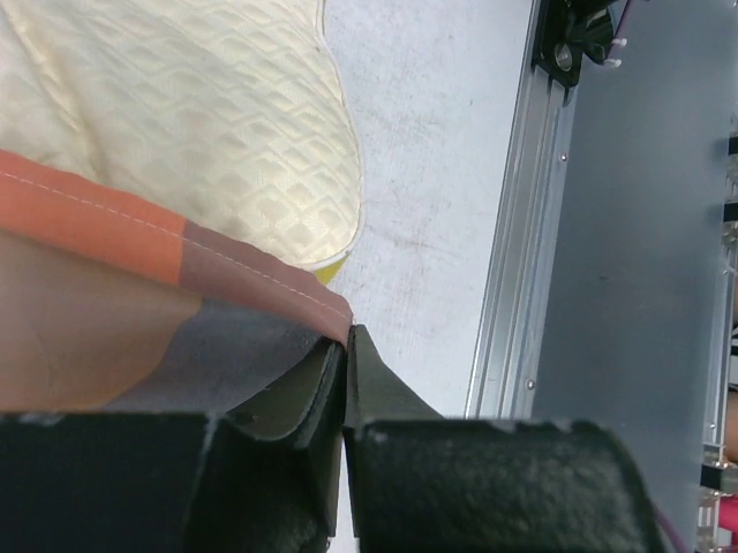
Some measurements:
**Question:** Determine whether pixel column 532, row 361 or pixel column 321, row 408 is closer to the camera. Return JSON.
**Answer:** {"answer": "pixel column 321, row 408"}

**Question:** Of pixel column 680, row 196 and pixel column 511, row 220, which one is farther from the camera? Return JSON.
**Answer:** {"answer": "pixel column 680, row 196"}

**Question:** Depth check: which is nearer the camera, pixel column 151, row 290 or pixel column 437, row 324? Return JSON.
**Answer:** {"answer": "pixel column 151, row 290"}

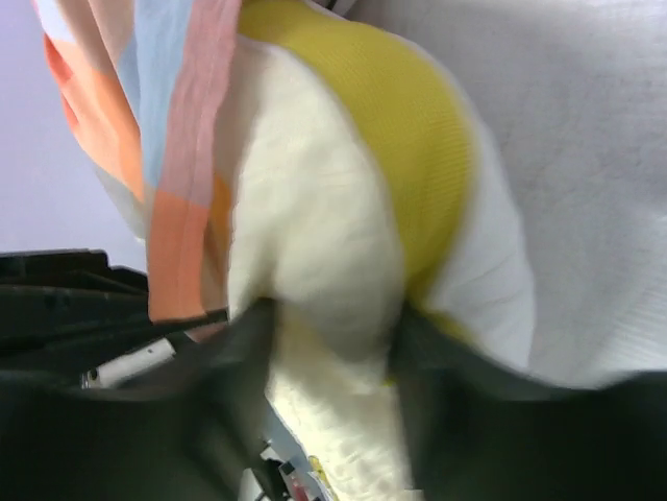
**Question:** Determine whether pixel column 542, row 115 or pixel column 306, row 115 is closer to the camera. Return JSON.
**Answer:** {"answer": "pixel column 306, row 115"}

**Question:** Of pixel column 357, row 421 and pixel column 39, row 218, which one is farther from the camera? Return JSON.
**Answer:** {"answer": "pixel column 39, row 218"}

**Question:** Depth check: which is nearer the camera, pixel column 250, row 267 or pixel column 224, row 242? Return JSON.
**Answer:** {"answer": "pixel column 250, row 267"}

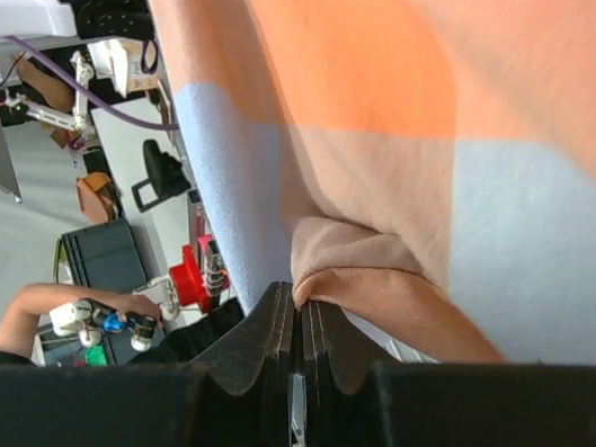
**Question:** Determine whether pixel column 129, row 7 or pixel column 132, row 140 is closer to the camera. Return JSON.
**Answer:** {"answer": "pixel column 129, row 7"}

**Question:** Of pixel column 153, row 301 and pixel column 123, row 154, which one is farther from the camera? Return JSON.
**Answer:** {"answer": "pixel column 123, row 154"}

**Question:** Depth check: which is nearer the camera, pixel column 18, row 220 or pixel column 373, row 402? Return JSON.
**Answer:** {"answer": "pixel column 373, row 402"}

